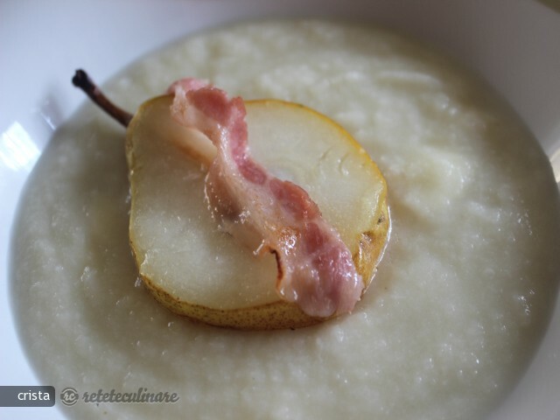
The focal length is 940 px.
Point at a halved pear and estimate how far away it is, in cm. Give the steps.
Location: (215, 254)
Opposite edges: (131, 233), (383, 183)
Span in pixels = sqrt((383 - 131)^2 + (233 - 183)^2) = 257 px
Real span: about 6.2 cm
Depth = focal length * real span / span in pixels = 940 * 6.2 / 257 = 22.7 cm
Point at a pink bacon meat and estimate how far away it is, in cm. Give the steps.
Location: (269, 206)
Opposite edges: (178, 82), (344, 311)
Span in pixels = sqrt((344 - 178)^2 + (311 - 82)^2) = 283 px
Real span: about 6.7 cm
Depth = focal length * real span / span in pixels = 940 * 6.7 / 283 = 22.3 cm
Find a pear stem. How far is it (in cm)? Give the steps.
Location: (100, 97)
Opposite edges: (74, 74), (128, 123)
Span in pixels = sqrt((128 - 74)^2 + (123 - 74)^2) = 73 px
Real span: about 2.0 cm
Depth = focal length * real span / span in pixels = 940 * 2.0 / 73 = 25.8 cm
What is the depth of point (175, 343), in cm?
22.2
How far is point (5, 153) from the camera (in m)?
0.254
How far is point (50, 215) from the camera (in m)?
0.245
